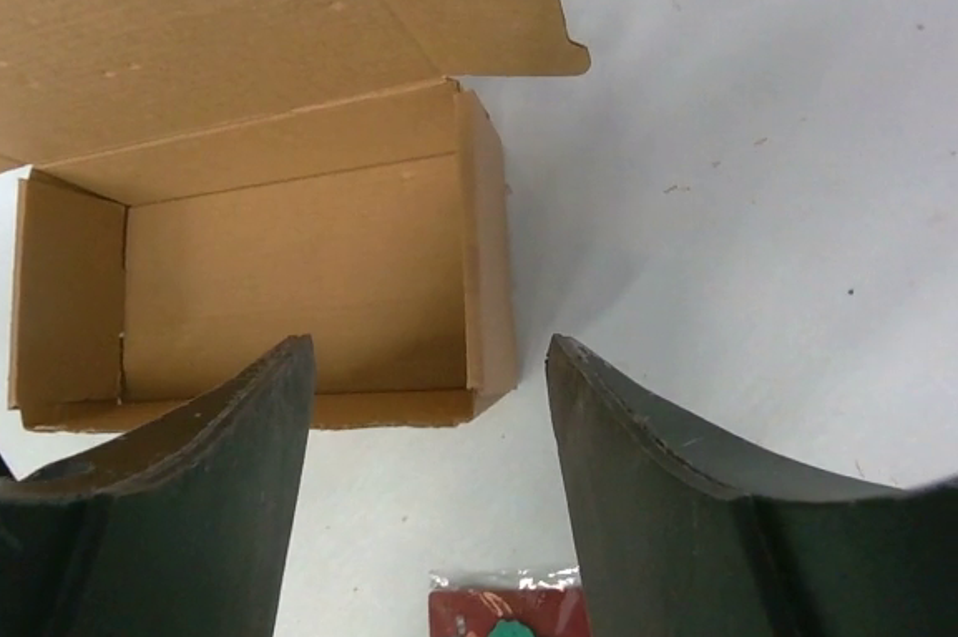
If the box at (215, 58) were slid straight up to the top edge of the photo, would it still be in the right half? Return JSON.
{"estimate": "no"}

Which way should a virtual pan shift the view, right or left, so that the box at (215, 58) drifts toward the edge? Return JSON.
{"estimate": "right"}

